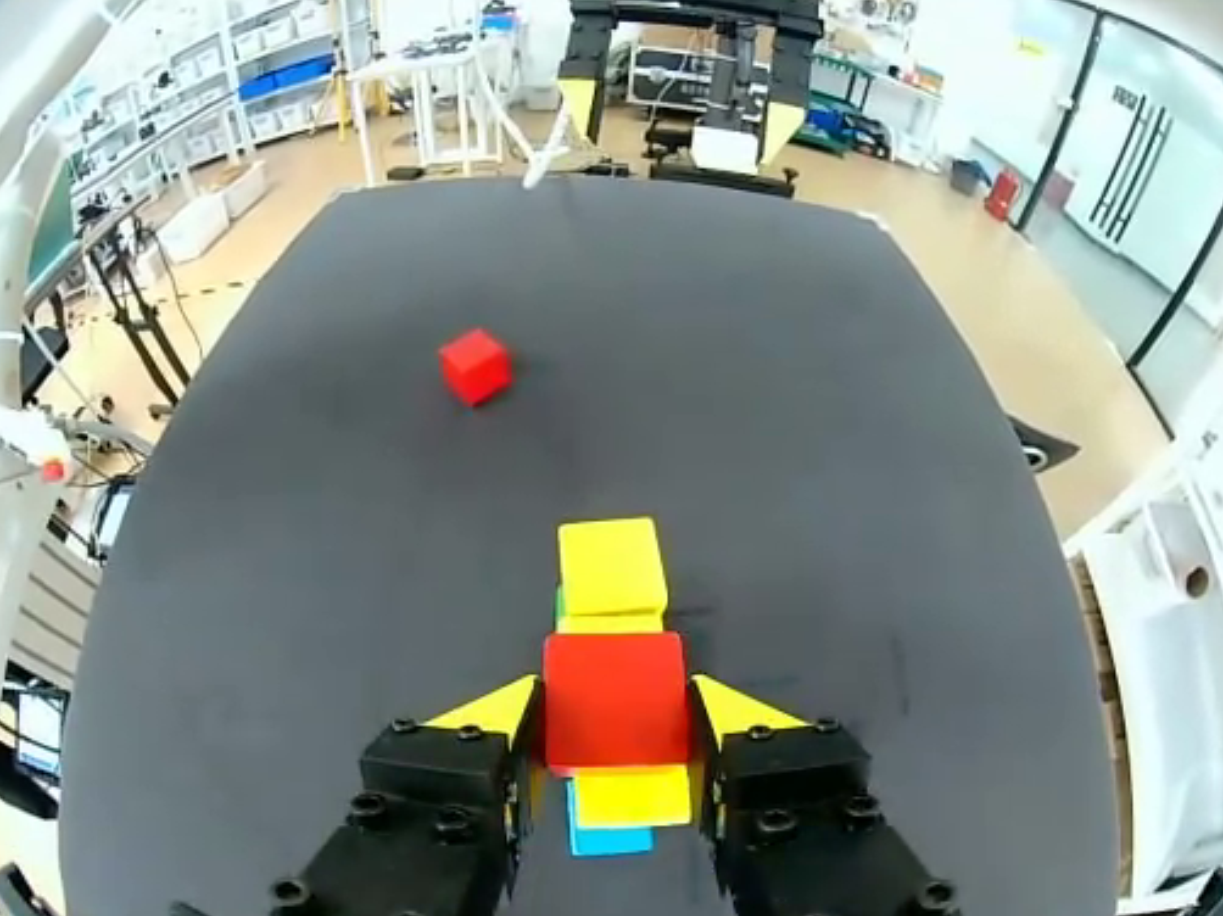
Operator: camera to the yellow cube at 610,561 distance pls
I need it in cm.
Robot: I'd estimate 15.4 centimetres.
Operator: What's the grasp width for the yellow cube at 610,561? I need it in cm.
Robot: Roughly 3.0 centimetres.
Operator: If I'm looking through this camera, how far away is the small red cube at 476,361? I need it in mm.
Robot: That's 282 millimetres.
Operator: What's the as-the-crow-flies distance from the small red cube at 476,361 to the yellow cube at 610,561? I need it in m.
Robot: Close to 0.181 metres.
